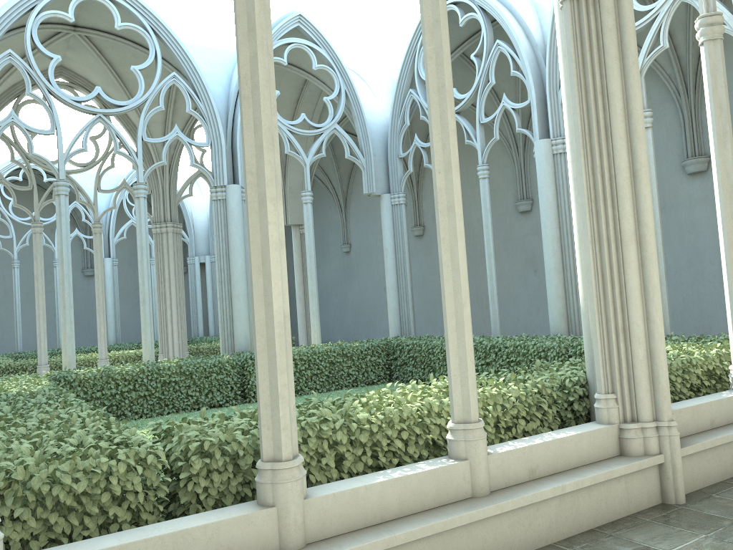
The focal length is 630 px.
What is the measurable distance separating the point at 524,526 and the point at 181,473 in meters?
2.07

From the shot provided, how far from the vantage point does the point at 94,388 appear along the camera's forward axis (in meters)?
9.64

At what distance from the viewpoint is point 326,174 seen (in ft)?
78.6

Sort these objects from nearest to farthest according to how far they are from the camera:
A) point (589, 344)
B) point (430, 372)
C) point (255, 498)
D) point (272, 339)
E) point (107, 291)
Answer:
point (272, 339) < point (255, 498) < point (589, 344) < point (430, 372) < point (107, 291)

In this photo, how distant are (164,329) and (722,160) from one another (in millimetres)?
13178

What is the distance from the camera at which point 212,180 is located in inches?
472

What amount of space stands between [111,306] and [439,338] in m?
15.5

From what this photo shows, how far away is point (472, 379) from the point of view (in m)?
3.97

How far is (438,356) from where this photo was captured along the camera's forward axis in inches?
447

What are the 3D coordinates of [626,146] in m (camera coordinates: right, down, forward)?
(1.96, -0.97, 4.77)

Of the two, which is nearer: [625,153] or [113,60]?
[625,153]

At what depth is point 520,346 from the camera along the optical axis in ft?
31.8

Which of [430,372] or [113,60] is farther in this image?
[113,60]

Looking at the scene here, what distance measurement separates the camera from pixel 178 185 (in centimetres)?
2597

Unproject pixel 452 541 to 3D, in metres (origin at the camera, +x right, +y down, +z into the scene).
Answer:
(0.48, 1.51, 3.59)

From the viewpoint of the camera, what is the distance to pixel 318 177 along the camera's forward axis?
963 inches

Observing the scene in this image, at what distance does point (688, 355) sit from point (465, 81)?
12.0 metres

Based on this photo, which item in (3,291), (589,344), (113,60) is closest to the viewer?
(589,344)

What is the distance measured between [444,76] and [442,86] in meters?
0.06

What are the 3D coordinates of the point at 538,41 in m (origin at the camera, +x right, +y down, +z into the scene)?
(2.92, -3.97, 10.78)

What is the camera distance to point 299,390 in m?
11.6

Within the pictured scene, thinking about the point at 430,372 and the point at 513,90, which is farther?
the point at 513,90

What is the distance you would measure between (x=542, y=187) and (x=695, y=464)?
19.7 ft
